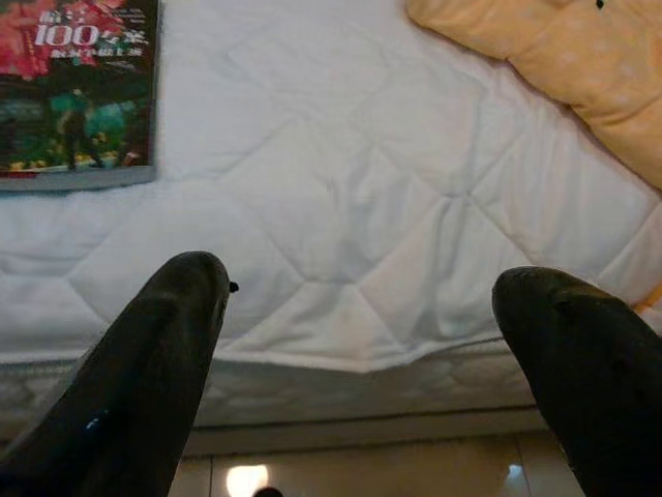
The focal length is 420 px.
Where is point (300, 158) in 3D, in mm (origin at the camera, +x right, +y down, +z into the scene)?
(-23, -65, 314)

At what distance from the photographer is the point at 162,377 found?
6.5 centimetres

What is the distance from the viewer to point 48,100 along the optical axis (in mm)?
311

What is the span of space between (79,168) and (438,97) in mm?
279

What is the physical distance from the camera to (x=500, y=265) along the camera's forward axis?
318mm

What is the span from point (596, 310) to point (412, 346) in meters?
0.249

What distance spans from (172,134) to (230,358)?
17.4 cm

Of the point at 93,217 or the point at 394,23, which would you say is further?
the point at 394,23

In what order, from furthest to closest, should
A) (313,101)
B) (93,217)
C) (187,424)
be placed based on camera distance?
(313,101) > (93,217) > (187,424)

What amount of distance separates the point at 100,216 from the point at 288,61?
20.0cm

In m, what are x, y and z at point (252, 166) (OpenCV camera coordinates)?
(-0.057, -0.058, 0.308)

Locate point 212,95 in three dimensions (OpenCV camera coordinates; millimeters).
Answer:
(-95, -121, 338)

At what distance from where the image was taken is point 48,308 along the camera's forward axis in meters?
0.289

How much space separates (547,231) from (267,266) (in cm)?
21.5

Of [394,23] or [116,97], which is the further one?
[394,23]

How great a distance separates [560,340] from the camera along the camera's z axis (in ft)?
0.251

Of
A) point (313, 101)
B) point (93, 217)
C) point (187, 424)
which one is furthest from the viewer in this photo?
point (313, 101)

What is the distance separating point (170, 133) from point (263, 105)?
0.246 ft

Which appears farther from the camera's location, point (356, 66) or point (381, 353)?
point (356, 66)

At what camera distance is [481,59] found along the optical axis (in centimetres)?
37.5

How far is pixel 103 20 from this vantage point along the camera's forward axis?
352mm

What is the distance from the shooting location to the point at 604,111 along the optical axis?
331 mm

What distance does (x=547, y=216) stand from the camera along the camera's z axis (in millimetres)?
325
